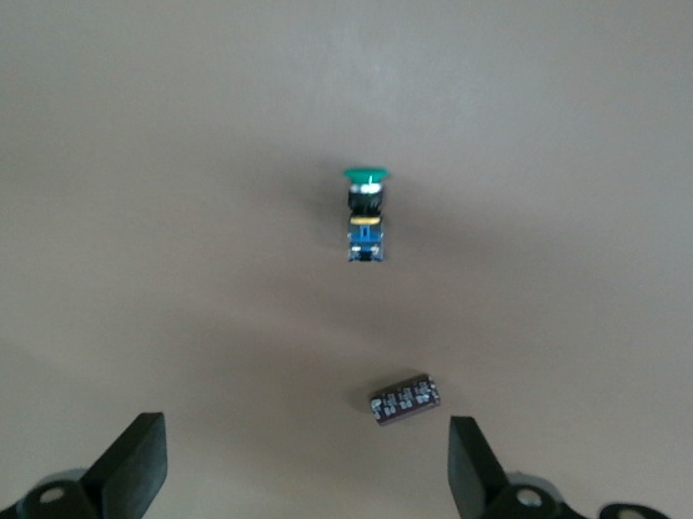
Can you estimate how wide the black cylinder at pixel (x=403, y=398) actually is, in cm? 3.0 centimetres
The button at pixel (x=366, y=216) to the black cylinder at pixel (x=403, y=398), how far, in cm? 17.9 centimetres
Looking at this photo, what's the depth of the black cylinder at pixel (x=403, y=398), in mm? 457 millimetres
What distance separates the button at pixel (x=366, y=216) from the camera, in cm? 41.0 centimetres
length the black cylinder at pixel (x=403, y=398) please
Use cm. 6.5 centimetres
